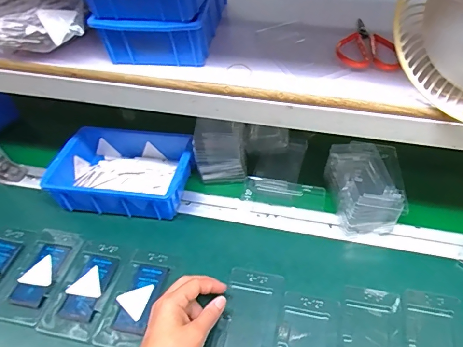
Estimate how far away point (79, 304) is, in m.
0.512
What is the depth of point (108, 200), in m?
0.591
